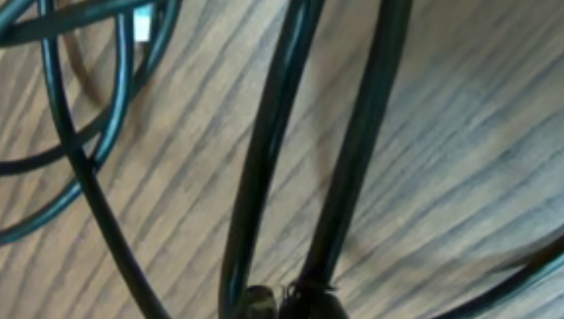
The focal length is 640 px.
What is the true 3D distance from the spot at pixel (537,83) to the spot at pixel (168,191)? Measure in cm.
Answer: 11.6 cm.
How much distance separates the camera from the spot at pixel (179,180)? Measure in cm.
Answer: 20.4 cm.
Distance of the spot at pixel (297,318) from the lens? Measure in cm.
Answer: 8.6 cm.
Depth estimate for the spot at pixel (114,75), please. Measure in cm.
Answer: 19.3 cm.
Compared with the spot at pixel (537,83), is the spot at pixel (209,284) closer to the camera?
Answer: No.
How far away does the spot at pixel (168,191) sit from the point where this was shot? Measure in cm.
Answer: 20.7 cm.
Please compute the straight-line distance between the spot at pixel (114,75) and the spot at pixel (215,217). Measure in cm.
Answer: 5.4 cm.
how far is it the spot at pixel (297,318) to the spot at pixel (179,180)
Measure in cm.
Answer: 12.3 cm.
